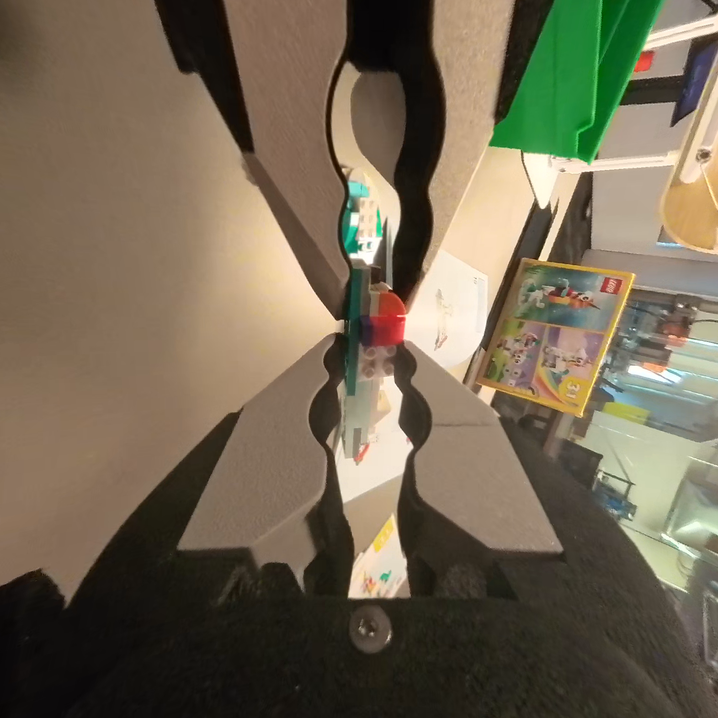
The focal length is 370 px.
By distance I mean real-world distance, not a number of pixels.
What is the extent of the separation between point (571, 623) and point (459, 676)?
0.067 feet

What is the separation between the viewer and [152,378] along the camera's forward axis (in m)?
0.171

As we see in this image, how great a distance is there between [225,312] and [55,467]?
95 mm

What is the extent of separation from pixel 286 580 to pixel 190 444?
0.159 metres

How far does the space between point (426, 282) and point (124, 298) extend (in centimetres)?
21.4

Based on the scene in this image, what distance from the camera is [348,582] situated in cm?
36.5

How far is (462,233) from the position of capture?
37.0 cm

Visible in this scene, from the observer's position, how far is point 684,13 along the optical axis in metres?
2.153

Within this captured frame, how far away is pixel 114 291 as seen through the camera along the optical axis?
151mm

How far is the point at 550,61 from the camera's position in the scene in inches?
9.00

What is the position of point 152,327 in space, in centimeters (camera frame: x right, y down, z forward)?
(-9.0, -1.3, 16.6)

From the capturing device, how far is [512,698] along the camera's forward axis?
0.136 feet

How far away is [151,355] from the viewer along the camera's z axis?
0.169 m

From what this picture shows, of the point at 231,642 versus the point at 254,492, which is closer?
the point at 231,642

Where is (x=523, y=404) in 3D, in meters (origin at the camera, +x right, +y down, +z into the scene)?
(2.024, 0.575, 4.418)

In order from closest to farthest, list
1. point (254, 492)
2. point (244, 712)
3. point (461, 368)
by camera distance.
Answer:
point (244, 712)
point (254, 492)
point (461, 368)

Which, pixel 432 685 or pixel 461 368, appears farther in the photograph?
pixel 461 368

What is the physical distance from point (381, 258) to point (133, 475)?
8.05 inches

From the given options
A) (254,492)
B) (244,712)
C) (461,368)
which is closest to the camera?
(244,712)

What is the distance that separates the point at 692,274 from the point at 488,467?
5737 mm

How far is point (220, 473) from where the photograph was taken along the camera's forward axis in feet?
0.258

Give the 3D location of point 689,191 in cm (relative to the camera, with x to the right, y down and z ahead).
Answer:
(34.2, -17.1, 37.3)
